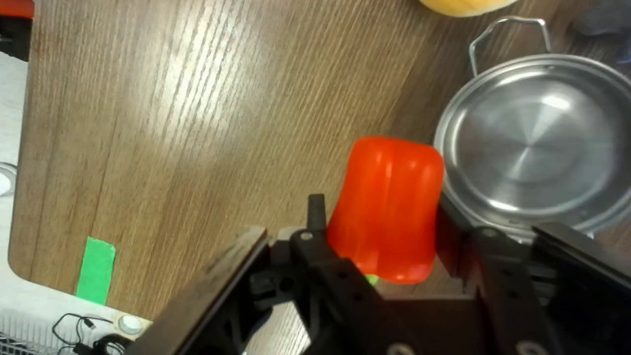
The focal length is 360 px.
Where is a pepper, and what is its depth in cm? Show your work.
Position in the image: (389, 197)
Edge pixels: (374, 275), (403, 139)
Span in the image = √((403 − 374)² + (275 − 139)²) = 139 px
Real span ≈ 5.8 cm
Depth = focal length × real span / span in the image = 360 × 5.8 / 139 = 15.0 cm
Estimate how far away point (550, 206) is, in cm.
24.4
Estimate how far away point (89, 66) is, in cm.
22.9
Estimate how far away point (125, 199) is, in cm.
26.0
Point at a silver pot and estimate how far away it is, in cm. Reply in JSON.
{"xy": [532, 147], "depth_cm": 23.5}
